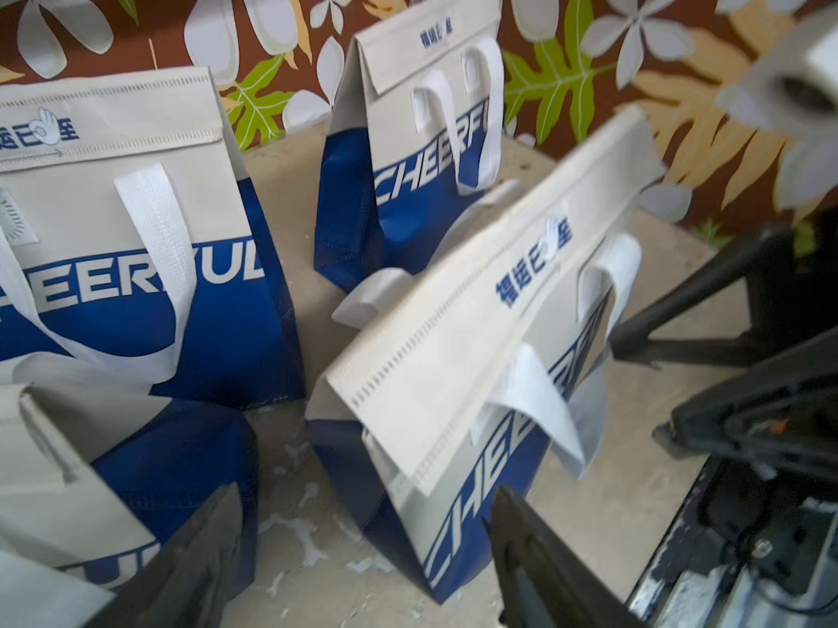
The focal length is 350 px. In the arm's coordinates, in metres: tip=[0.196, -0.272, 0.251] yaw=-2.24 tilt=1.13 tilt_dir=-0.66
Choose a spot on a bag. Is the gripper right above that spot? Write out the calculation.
Bag: pixel (421, 86)
Going straight down, the gripper lands at: (371, 569)
Error right in the image: about 0.041 m
Error up in the image: about 0.267 m
Image right, in the arm's axes = (cos(yaw), sin(yaw)) = (cos(-2.24), sin(-2.24)) = (-0.620, -0.784)
Image up, in the arm's axes = (-sin(yaw), cos(yaw)) = (0.784, -0.620)
Move = error right * image right + error up * image up = 0.041 * (-0.620, -0.784) + 0.267 * (0.784, -0.620) = (0.184, -0.198) m
Goal = tip + move = (0.196, -0.272) + (0.184, -0.198) = (0.380, -0.470) m
Length of the move = sqrt(0.184^2 + (-0.198)^2) = 0.270 m
Lined up (within 0.02 m)? 0.270 >= 0.02, so no
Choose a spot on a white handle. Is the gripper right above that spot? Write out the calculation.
White handle: pixel (145, 190)
Going straight down, the gripper lands at: (371, 569)
Error right in the image: about -0.119 m
Error up in the image: about 0.144 m
Image right, in the arm's axes = (cos(yaw), sin(yaw)) = (cos(-2.24), sin(-2.24)) = (-0.620, -0.784)
Image up, in the arm's axes = (-sin(yaw), cos(yaw)) = (0.784, -0.620)
Move = error right * image right + error up * image up = -0.119 * (-0.620, -0.784) + 0.144 * (0.784, -0.620) = (0.187, 0.004) m
Goal = tip + move = (0.196, -0.272) + (0.187, 0.004) = (0.383, -0.268) m
Length of the move = sqrt(0.187^2 + 0.004^2) = 0.187 m
Lined up (within 0.02 m)? 0.187 >= 0.02, so no
